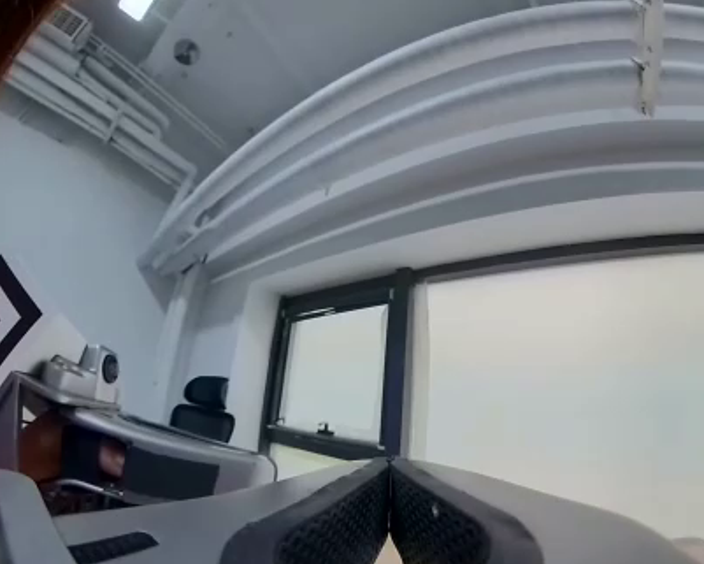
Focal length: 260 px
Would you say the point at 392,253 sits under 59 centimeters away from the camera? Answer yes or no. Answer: no
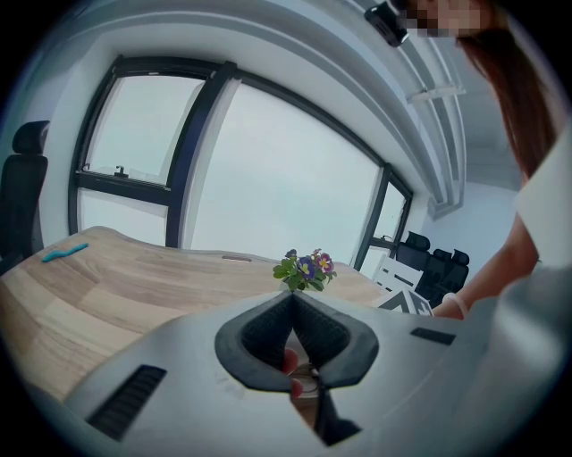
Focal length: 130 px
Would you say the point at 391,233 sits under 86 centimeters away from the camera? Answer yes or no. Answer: no
